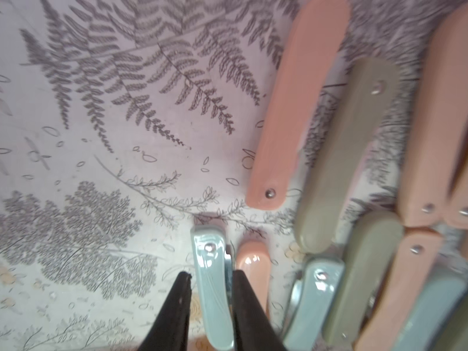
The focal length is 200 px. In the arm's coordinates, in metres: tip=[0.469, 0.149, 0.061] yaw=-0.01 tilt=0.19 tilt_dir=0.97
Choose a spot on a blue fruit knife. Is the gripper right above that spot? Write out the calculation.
Blue fruit knife: pixel (213, 299)
Where the gripper would land: (206, 254)
Gap right in the picture ≈ 0.004 m
Gap up in the picture ≈ -0.032 m
Picture right, in the arm's axes = (cos(yaw), sin(yaw)) = (cos(-0.01), sin(-0.01)) = (1.000, -0.010)
Picture up, in the arm's axes = (-sin(yaw), cos(yaw)) = (0.010, 1.000)
Move = gap right · picture right + gap up · picture up = 0.004 · (1.000, -0.010) + (-0.032) · (0.010, 1.000) = (0.004, -0.032) m
Target = tip + move = (0.469, 0.149) + (0.004, -0.032) = (0.473, 0.117) m
Length of the move = √(0.004² + (-0.032)²) = 0.032 m
Lined up (within 0.02 m)? 0.032 ≥ 0.02, so no
